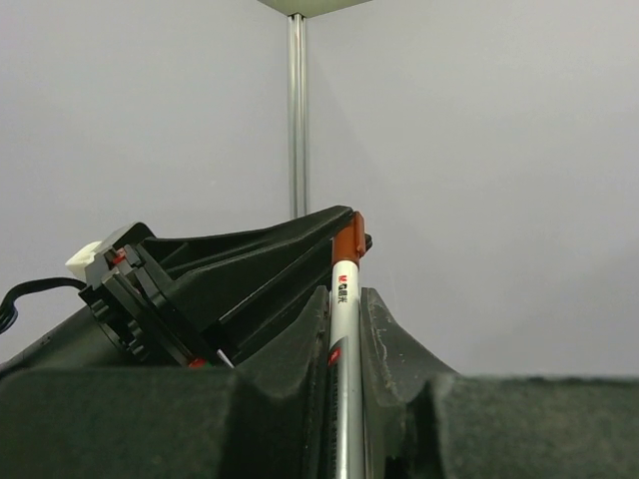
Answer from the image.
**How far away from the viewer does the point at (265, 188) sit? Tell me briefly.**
Depth: 33.4in.

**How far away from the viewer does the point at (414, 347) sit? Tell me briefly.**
Depth: 3.6in.

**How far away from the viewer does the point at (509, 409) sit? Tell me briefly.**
Depth: 1.2in.

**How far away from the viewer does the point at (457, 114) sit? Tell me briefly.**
Depth: 28.6in.

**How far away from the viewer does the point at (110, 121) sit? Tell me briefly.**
Depth: 24.3in.

